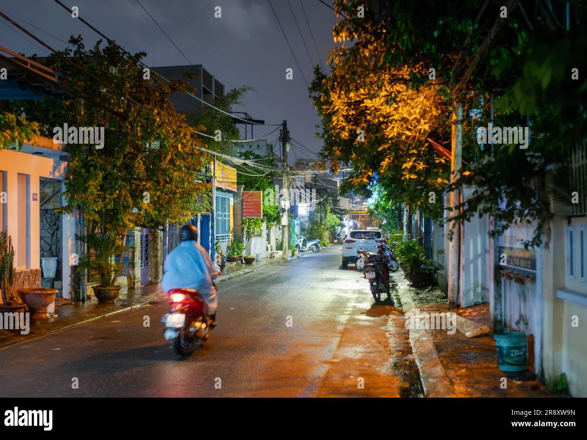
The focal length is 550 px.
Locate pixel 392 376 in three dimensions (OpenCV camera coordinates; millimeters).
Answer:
(1315, 2074, 7298)

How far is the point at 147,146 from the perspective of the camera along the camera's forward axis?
15.1 m

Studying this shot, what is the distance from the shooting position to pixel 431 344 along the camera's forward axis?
8991 millimetres

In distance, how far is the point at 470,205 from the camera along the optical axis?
7171mm

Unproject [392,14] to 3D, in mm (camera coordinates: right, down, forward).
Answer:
(1083, -2244, 5984)

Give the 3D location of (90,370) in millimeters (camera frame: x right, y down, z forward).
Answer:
(-2731, 2026, 7373)

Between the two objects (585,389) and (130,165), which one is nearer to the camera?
(585,389)

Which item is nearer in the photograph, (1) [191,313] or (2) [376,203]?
(1) [191,313]

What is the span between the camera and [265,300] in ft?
48.6

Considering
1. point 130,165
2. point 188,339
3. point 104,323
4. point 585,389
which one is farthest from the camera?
point 130,165

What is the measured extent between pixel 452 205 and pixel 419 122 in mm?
2260

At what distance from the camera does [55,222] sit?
1451 centimetres

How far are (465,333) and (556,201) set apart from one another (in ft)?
13.8

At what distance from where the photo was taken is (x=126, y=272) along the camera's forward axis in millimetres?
18417

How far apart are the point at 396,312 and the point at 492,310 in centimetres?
439

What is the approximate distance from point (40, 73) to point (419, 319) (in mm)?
9115

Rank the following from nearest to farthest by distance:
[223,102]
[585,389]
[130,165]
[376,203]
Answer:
[585,389]
[130,165]
[223,102]
[376,203]

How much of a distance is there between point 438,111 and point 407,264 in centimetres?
801

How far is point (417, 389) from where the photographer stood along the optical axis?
6.75m

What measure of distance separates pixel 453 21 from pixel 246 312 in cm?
825

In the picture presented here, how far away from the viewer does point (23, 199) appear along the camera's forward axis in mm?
12904

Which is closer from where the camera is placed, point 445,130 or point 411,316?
point 411,316

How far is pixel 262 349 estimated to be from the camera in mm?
8638
